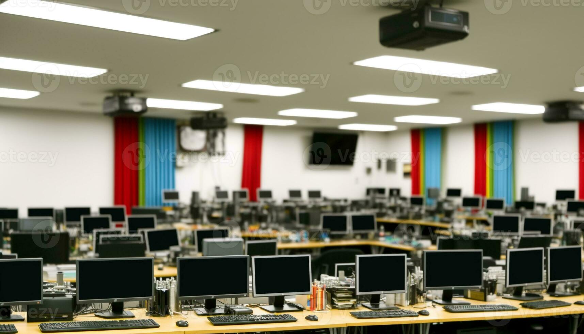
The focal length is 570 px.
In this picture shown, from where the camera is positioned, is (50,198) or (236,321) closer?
(236,321)

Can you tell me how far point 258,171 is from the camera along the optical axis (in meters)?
16.4

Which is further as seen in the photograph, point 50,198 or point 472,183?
point 472,183

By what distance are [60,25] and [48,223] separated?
528 cm

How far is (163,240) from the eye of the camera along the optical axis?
7.94m

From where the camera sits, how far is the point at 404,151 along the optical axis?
59.3 feet

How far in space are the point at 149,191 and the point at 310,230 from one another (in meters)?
5.63

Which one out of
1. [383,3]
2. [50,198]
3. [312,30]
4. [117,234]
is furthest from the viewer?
[50,198]

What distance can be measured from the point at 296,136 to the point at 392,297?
1214 centimetres

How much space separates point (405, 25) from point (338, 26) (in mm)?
1188

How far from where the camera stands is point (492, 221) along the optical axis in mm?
10070

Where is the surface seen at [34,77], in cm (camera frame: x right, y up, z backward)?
(-371, 129, -822)

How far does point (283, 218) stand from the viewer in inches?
546

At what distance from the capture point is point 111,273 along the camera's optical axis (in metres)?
4.59

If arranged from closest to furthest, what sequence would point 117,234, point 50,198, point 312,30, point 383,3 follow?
point 383,3 → point 312,30 → point 117,234 → point 50,198

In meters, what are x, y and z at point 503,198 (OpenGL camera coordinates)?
(5.18, -0.77, -13.97)

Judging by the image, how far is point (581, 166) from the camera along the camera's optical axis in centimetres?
1323

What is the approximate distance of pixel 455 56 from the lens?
6461 mm

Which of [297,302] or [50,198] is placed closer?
[297,302]

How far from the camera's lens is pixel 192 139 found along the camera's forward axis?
49.9ft

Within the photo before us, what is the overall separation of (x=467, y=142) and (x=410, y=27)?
12637 mm

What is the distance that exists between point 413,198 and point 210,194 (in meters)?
5.50

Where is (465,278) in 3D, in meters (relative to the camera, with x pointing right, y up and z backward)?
(1.63, -1.05, -5.38)
